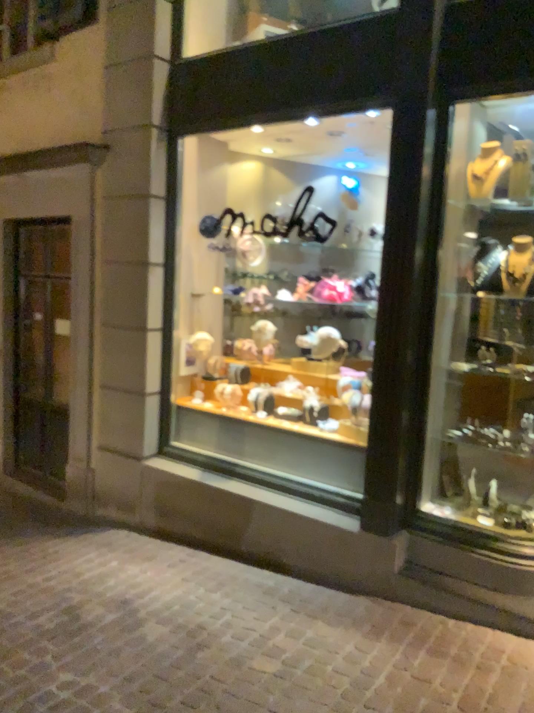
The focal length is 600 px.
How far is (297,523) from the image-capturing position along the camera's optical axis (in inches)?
143

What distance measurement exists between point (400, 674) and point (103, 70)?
4.32 metres

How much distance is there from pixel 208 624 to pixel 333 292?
2.16m

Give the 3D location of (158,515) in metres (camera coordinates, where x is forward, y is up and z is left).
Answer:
(4.37, -1.21, 0.78)

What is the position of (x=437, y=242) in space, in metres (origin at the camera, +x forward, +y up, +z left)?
(3.34, 0.59, -0.95)

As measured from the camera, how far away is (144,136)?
4.25m

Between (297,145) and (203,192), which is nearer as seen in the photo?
(297,145)

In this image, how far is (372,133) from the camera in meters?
4.13

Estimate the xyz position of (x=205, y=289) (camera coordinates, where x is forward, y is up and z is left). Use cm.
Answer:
(482, 47, 48)

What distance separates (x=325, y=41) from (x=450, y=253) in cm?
144

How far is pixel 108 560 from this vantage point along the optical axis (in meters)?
3.85

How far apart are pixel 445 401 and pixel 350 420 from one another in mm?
614

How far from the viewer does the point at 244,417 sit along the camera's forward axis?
4.26 m

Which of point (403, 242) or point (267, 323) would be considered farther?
point (267, 323)

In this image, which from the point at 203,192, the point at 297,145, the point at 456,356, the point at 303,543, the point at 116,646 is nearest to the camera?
the point at 116,646

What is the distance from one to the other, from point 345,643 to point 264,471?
4.70ft

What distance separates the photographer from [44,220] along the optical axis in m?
4.84

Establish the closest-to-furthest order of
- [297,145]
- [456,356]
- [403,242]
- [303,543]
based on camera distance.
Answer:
1. [403,242]
2. [303,543]
3. [456,356]
4. [297,145]

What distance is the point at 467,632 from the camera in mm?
2926

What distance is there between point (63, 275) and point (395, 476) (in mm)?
3027

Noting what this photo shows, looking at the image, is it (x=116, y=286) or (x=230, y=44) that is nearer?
(x=230, y=44)

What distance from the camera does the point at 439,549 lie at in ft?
10.8

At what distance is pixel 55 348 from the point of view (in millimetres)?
4883
